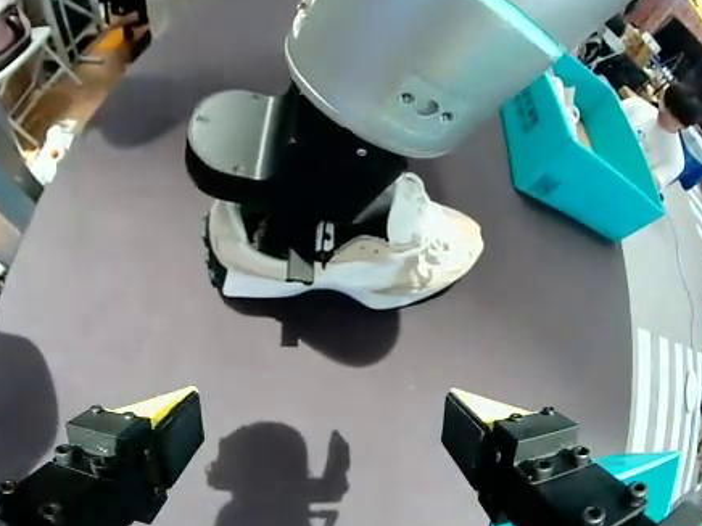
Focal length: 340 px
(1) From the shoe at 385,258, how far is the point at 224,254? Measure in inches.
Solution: 5.3 in
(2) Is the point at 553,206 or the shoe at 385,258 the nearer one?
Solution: The shoe at 385,258
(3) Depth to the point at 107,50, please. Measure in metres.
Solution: 1.290 m
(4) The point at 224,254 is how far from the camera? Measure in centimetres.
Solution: 26.6 cm
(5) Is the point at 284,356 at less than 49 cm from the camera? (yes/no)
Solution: Yes
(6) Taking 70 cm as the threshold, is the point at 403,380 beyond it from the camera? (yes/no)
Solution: No
